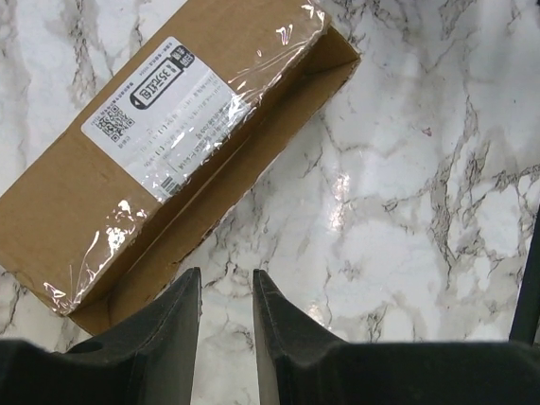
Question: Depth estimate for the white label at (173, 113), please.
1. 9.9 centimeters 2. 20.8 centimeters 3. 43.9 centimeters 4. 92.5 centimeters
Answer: 2

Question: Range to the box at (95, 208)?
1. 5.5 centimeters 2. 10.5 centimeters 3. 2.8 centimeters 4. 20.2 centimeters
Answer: 4

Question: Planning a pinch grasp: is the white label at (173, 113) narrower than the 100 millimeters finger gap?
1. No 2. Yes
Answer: 2

